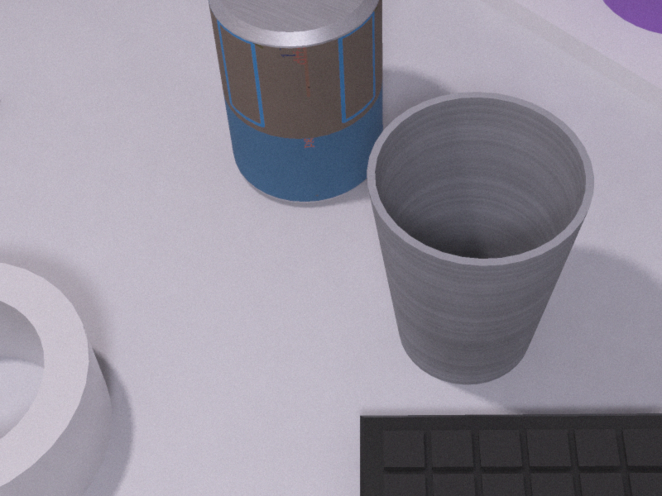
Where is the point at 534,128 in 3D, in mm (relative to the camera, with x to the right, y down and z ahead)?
(79, -46, 451)

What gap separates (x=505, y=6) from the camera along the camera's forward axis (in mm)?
625

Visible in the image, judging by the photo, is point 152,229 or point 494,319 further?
point 152,229

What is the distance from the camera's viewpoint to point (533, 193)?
0.472 meters

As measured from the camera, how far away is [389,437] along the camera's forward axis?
0.464 meters

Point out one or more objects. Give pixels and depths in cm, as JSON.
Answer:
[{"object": "cup", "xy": [477, 207], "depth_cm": 49.4}]

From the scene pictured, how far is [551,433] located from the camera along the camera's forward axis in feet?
1.516

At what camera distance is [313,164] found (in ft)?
1.740

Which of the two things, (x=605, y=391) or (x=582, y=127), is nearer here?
(x=605, y=391)

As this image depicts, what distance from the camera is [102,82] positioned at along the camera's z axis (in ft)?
2.006

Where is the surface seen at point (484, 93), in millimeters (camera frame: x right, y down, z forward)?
(60, -60, 452)

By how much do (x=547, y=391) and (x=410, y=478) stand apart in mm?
78

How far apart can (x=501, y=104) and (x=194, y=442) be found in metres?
0.187

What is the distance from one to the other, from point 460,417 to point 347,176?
13.5cm

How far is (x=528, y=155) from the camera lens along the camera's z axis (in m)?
0.462

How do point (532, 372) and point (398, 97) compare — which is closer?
point (532, 372)

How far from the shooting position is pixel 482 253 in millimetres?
513

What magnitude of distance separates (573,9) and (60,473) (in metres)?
0.354
